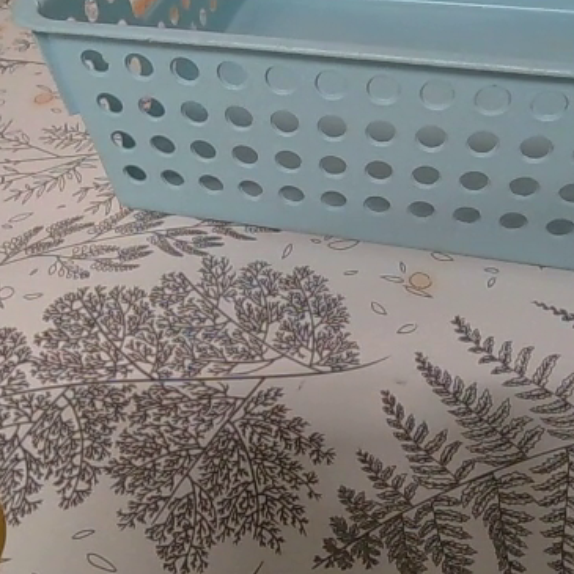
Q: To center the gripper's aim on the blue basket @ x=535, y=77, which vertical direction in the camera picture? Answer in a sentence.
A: Go up.
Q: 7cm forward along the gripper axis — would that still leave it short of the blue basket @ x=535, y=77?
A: Yes
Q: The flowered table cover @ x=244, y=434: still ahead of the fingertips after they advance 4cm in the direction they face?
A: Yes
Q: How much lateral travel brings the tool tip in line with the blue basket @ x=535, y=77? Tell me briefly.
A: Around 6cm right.
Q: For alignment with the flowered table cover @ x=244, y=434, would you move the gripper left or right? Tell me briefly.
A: Should be left.
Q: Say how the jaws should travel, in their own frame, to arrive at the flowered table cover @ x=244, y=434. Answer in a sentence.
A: You'd move 2cm left, 5cm down and 7cm forward.
